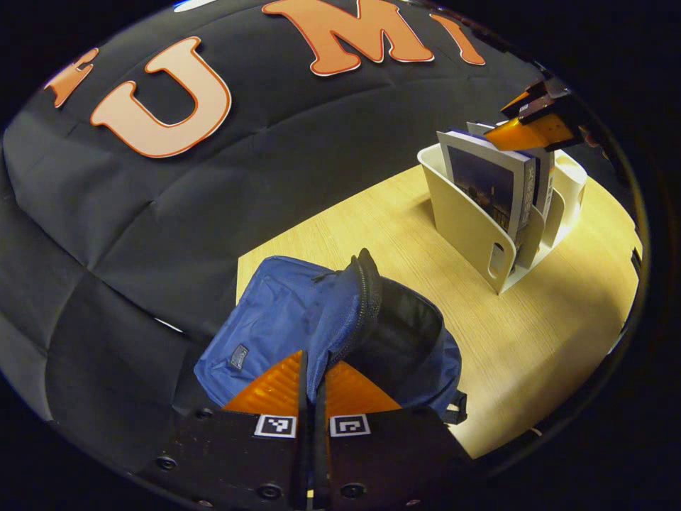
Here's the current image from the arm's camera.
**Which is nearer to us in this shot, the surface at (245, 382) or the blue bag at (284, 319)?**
the surface at (245, 382)

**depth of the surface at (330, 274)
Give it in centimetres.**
39.2 centimetres

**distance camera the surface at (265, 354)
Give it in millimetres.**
317 millimetres

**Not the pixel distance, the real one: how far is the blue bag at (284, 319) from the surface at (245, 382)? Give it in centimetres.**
14.0 centimetres

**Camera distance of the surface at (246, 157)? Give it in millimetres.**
448 millimetres

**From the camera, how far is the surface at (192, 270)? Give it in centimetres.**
57.8 centimetres

